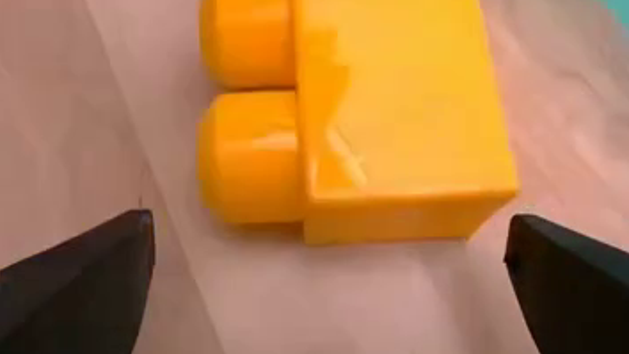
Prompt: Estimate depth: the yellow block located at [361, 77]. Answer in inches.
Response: 4.4 in

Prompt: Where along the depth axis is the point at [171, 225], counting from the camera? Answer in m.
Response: 0.134 m

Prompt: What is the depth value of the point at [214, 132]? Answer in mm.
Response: 114 mm

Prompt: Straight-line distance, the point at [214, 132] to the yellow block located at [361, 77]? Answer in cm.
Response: 3.1 cm

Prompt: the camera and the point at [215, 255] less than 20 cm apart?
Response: Yes

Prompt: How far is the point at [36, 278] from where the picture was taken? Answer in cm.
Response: 7.3 cm

